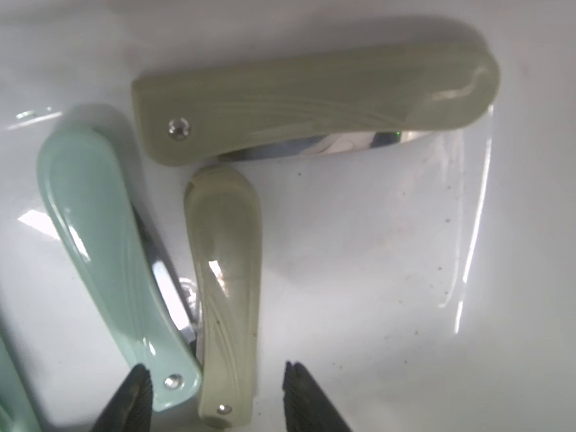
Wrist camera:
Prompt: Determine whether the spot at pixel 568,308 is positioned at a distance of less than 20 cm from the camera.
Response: yes

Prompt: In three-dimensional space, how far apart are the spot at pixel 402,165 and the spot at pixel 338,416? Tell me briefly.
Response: Just about 7.4 cm.

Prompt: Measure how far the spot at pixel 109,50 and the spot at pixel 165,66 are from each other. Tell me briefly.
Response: 1.5 cm

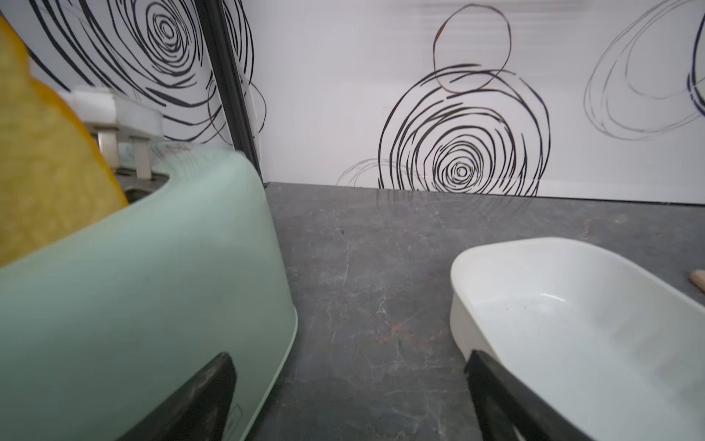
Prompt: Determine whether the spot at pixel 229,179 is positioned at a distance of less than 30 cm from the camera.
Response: yes

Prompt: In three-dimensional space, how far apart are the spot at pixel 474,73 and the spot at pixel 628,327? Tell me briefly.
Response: Just about 38.1 cm.

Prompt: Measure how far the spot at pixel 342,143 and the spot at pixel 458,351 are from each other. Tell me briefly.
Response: 39.5 cm

